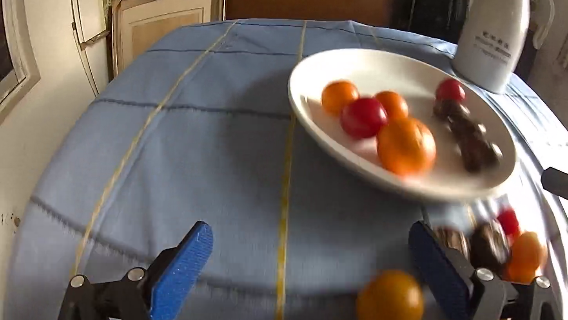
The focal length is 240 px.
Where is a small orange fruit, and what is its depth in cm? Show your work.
Position in the image: (338, 94)
Opposite edges: (323, 108), (352, 83)
Size in the image = sqrt((352 - 323)**2 + (108 - 83)**2) = 38 px
True size ~ 3.5 cm
Distance from the camera = focal length * true size / size in the image = 240 * 3.5 / 38 = 22.1 cm
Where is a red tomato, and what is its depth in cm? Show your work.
Position in the image: (362, 118)
Opposite edges: (343, 129), (384, 107)
Size in the image = sqrt((384 - 343)**2 + (129 - 107)**2) = 47 px
True size ~ 3.8 cm
Distance from the camera = focal length * true size / size in the image = 240 * 3.8 / 47 = 19.4 cm
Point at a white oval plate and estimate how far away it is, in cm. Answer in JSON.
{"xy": [373, 71], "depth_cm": 30.6}
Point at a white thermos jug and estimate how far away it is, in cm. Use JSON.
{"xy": [495, 28], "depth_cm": 30.2}
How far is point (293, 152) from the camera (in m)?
0.20
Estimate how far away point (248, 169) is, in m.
0.19
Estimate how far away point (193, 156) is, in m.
0.19
